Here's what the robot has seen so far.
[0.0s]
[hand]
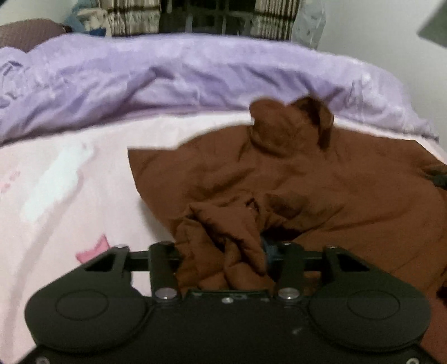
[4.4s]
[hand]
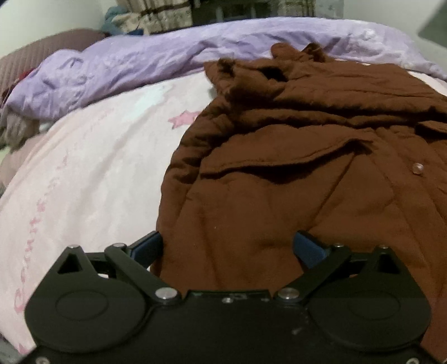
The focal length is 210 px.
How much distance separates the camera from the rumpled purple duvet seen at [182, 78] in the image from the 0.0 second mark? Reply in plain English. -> About 34.6 centimeters from the camera.
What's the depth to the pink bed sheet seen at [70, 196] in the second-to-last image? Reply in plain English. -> The pink bed sheet seen at [70, 196] in the second-to-last image sits about 18.5 centimeters away.
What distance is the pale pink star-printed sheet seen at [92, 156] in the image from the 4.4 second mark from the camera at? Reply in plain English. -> Somewhere near 28.0 centimeters.
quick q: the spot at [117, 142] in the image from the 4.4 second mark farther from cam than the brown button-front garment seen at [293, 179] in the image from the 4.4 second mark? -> yes
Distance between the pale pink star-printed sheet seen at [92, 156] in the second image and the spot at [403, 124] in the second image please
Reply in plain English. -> 46.6 centimeters
